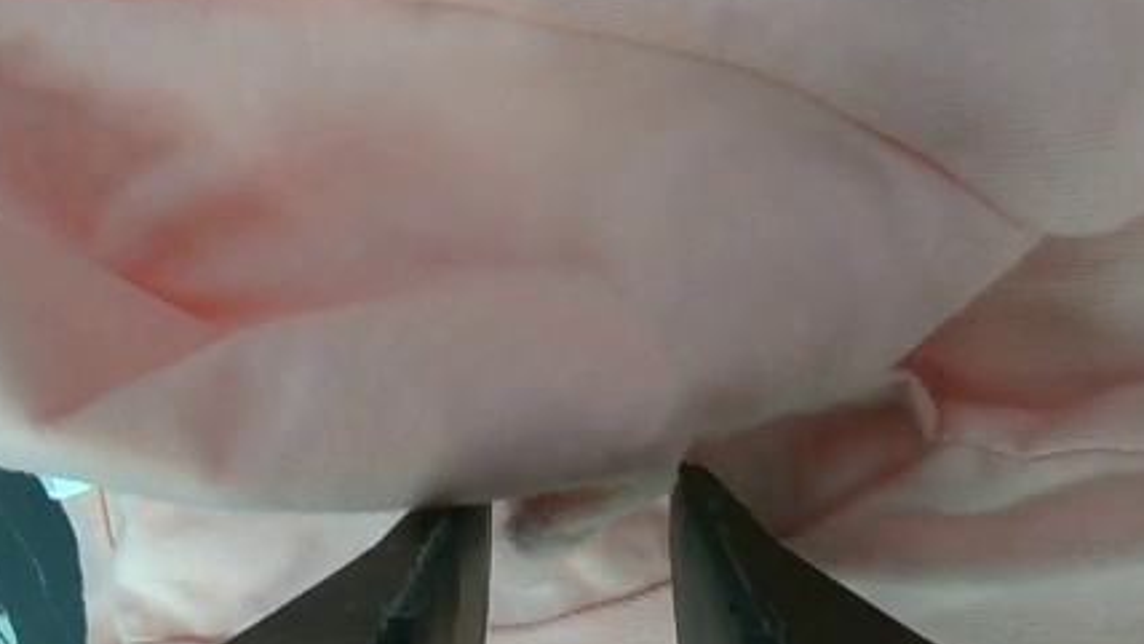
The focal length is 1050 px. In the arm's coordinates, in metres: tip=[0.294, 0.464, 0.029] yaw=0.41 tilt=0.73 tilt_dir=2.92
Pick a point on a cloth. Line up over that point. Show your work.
Cloth: pixel (891, 110)
Where the gripper would land: (578, 492)
Gap right in the picture ≈ 0.036 m
Gap up in the picture ≈ 0.057 m
Picture right, in the arm's axes = (cos(yaw), sin(yaw)) = (cos(0.41), sin(0.41)) = (0.917, 0.399)
Picture up, in the arm's axes = (-sin(yaw), cos(yaw)) = (-0.399, 0.917)
Move = gap right × picture right + gap up × picture up = 0.036 × (0.917, 0.399) + 0.057 × (-0.399, 0.917) = (0.010, 0.067) m
Target = tip + move = (0.294, 0.464) + (0.010, 0.067) = (0.304, 0.531) m
Length of the move = √(0.010² + 0.067²) = 0.068 m
Lined up before the move (within 0.02 m)? 0.068 ≥ 0.02, so no
